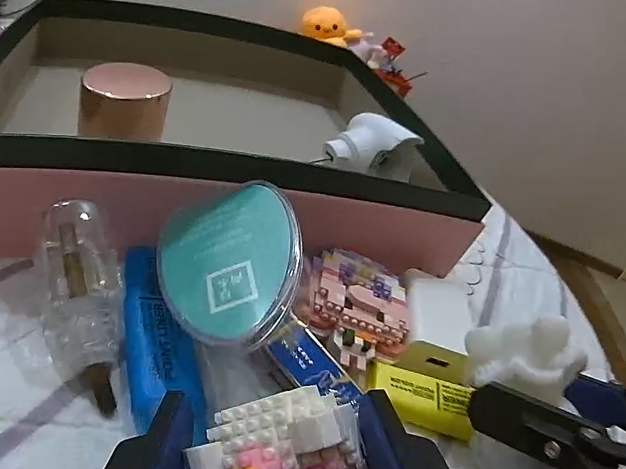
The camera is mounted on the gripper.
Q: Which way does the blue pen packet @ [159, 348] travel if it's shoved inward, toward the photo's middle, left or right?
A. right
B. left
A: A. right
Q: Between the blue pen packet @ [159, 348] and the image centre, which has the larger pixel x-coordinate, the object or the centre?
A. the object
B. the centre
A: B. the centre
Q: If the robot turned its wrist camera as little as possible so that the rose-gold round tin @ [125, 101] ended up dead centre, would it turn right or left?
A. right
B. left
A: B. left
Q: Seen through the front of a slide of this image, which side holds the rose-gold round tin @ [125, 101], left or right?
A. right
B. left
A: B. left
